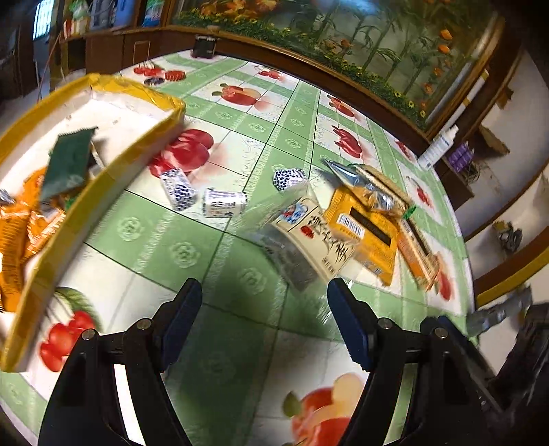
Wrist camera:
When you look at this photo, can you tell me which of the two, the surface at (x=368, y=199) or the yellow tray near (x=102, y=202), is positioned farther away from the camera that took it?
the surface at (x=368, y=199)
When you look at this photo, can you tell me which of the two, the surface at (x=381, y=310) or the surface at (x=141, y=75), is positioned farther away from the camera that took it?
the surface at (x=141, y=75)
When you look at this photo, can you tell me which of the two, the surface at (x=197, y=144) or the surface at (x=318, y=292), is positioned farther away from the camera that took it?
the surface at (x=197, y=144)
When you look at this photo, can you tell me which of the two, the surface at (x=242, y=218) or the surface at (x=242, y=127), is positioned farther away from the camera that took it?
the surface at (x=242, y=127)
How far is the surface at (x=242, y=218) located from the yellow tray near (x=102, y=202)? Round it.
around 5 inches
